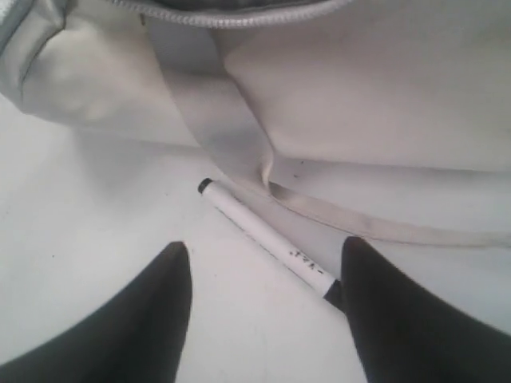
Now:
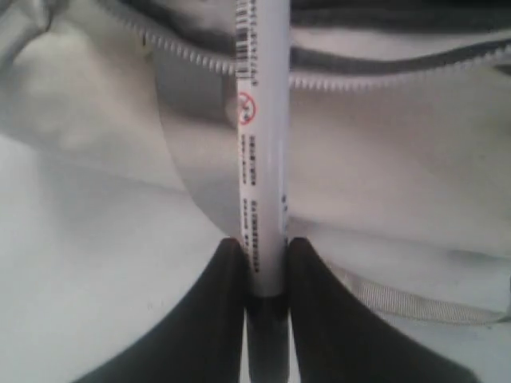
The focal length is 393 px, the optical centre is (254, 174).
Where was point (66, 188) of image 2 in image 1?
[97, 157]
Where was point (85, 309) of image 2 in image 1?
[121, 260]
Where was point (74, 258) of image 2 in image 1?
[109, 216]
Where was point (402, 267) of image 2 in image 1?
[408, 197]
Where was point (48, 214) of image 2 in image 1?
[83, 181]
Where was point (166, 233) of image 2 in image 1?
[184, 187]
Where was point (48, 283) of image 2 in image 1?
[89, 240]
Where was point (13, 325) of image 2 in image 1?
[64, 278]
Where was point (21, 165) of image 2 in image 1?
[57, 142]
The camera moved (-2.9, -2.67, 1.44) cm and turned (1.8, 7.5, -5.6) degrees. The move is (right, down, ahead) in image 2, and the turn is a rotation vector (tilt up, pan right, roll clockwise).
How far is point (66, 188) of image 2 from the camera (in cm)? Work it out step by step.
In image 1: (97, 157)
Lens distortion: small
With the camera's turn undone = (97, 157) rotated by (-1.8, -7.5, 5.6) degrees = (36, 150)
Shift in y = 150 - 188 = -38 px
Pixels from centre = 150 - 174 = -24 px
Depth = (focal length · move down - pixels from centre · move ahead) / shift = (393 · (-2.67) - (-24) · 1.44) / (-38) = (-1049.31 - (-34.56)) / (-38) = -1014.75 / (-38) = 26.7 cm
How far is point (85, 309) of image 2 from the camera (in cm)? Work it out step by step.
In image 1: (121, 260)
Lens distortion: small
With the camera's turn undone = (121, 260) rotated by (-1.8, -7.5, 5.6) degrees = (50, 261)
Shift in y = 261 - 309 = -48 px
Pixels from centre = 261 - 174 = 87 px
Depth = (focal length · move down - pixels from centre · move ahead) / shift = (393 · (-2.67) - 87 · 1.44) / (-48) = (-1049.31 - 125.28) / (-48) = -1174.59 / (-48) = 24.5 cm
